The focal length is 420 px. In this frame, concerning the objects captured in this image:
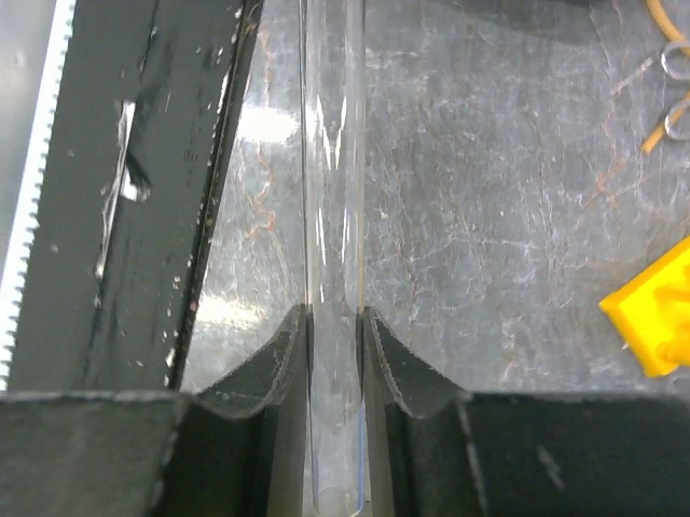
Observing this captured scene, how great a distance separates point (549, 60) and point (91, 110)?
35.7 cm

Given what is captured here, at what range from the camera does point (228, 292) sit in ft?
1.051

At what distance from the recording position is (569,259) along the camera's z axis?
0.346m

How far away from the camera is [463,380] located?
33.9 cm

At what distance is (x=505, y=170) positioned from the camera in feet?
1.112

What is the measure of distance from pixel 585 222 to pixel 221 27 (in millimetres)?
327

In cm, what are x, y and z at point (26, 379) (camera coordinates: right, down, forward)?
(-23.1, 8.8, 30.4)

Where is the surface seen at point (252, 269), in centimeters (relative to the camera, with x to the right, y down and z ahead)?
(-6.9, 0.8, 32.2)

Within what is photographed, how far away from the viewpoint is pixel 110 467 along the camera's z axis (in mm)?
30

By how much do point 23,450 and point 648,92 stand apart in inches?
17.73

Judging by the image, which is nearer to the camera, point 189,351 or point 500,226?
point 189,351

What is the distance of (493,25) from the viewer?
0.335 metres

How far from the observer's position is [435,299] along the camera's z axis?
336mm

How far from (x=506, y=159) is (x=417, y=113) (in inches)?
3.19

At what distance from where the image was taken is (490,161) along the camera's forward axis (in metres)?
0.338

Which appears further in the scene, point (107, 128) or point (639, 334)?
point (639, 334)

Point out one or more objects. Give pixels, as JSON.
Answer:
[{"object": "clear rod", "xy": [329, 162]}]
